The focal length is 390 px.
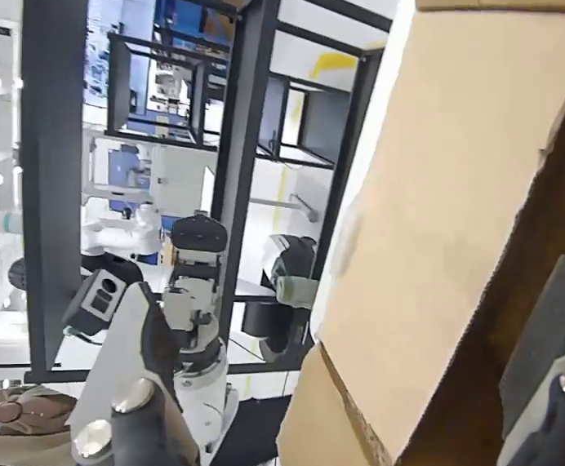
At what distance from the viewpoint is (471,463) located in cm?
21.7

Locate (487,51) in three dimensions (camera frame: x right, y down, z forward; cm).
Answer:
(8.5, -7.6, 15.4)

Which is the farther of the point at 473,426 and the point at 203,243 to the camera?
the point at 203,243

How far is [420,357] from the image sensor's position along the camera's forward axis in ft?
0.62

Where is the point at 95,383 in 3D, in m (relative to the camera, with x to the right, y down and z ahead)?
(-0.040, 0.034, 0.095)

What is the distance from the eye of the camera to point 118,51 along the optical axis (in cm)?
151.2

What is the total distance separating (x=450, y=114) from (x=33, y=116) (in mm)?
650

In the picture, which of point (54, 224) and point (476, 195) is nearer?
point (476, 195)

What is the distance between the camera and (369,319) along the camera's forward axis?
0.23 m

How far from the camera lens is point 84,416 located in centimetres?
8.9

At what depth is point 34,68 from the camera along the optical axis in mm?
633

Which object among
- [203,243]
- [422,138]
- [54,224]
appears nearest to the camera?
[422,138]

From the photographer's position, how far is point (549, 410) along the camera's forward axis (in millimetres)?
62

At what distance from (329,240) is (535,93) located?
969 mm

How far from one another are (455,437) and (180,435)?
216 mm

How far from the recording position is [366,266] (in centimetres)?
24.2

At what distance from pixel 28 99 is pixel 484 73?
671 millimetres

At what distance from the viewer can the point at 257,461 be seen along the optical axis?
0.86 metres

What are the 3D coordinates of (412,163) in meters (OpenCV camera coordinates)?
(0.068, -0.035, 0.203)

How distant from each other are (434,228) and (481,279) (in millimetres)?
38

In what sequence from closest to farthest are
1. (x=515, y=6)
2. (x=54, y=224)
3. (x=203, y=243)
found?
(x=515, y=6) → (x=203, y=243) → (x=54, y=224)

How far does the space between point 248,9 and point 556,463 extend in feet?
3.08

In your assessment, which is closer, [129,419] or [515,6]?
[129,419]
